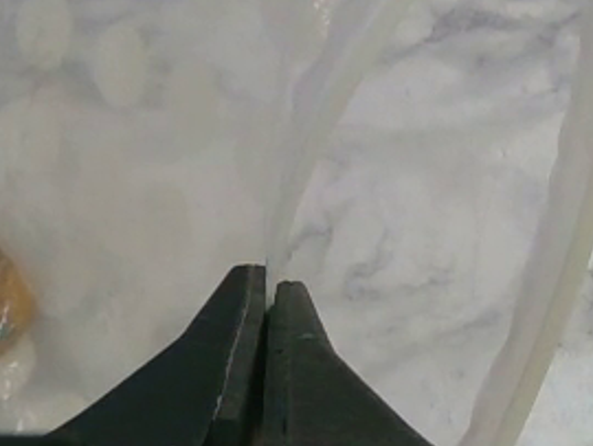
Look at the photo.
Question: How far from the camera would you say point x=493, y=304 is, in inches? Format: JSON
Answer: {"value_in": 15}

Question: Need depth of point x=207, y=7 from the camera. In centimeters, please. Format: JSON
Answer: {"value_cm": 33}

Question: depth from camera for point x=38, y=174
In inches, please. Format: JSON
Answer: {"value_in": 13}

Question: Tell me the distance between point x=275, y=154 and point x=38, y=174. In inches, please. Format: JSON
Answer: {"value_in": 4}

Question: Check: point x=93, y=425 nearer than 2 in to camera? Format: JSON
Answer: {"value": false}

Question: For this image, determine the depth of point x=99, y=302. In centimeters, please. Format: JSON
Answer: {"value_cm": 34}

